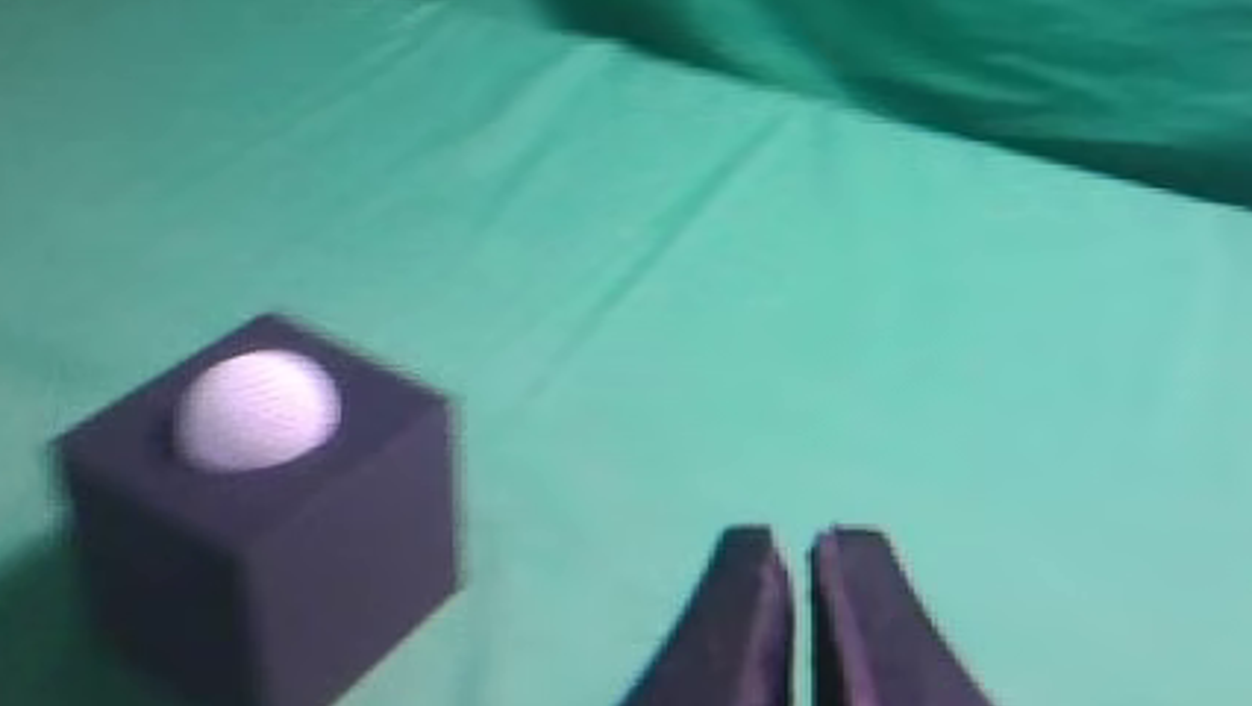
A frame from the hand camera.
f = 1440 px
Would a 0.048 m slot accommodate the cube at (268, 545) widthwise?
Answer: no
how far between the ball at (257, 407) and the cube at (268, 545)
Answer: around 0.044 m
